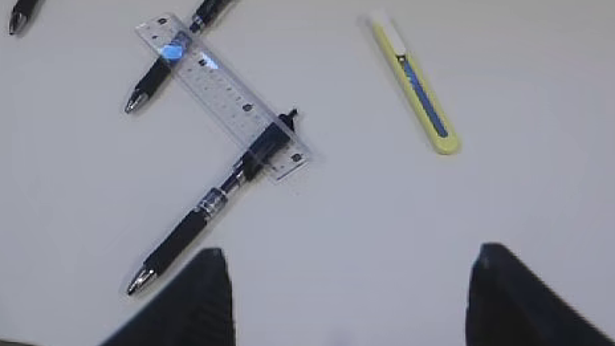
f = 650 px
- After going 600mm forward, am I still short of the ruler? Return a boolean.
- false
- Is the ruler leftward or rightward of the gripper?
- left
